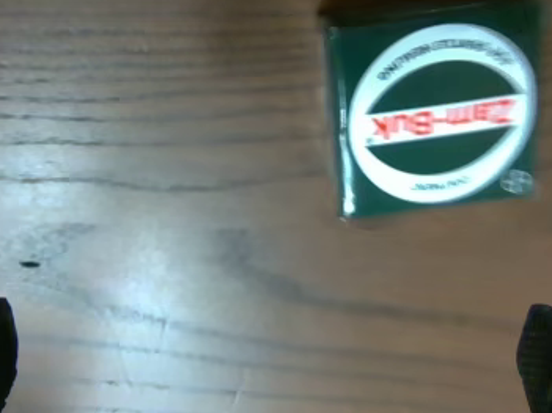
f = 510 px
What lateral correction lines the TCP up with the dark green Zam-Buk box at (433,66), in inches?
Seen from the wrist camera, the dark green Zam-Buk box at (433,66) is offset from the fingertips by 1.9 in right.
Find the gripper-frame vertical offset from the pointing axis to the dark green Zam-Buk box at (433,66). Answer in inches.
The up/down move of the end effector in its own frame that lines it up with the dark green Zam-Buk box at (433,66) is 1.3 in up.
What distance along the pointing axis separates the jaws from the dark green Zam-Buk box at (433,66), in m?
The gripper's remaining advance to be level with the dark green Zam-Buk box at (433,66) is 0.071 m.
